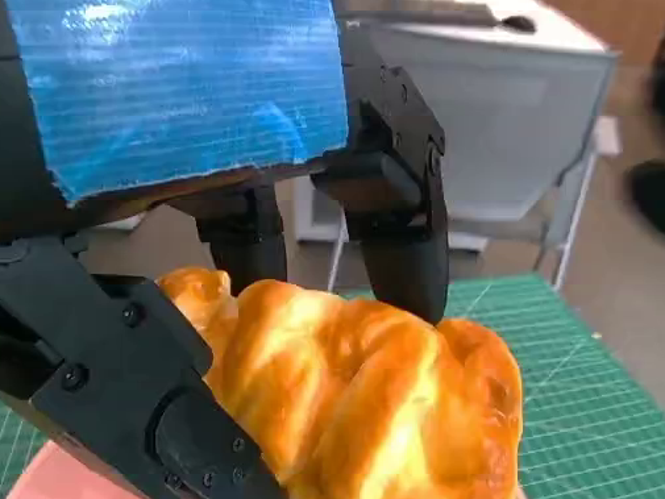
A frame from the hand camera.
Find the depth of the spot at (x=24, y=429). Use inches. 13.0 inches
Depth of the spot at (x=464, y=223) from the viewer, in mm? 1078 millimetres
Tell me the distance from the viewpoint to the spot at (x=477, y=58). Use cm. 86.2 centimetres
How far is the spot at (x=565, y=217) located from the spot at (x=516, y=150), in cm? 20.6 centimetres
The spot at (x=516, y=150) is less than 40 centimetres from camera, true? no
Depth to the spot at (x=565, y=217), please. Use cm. 105.2 centimetres
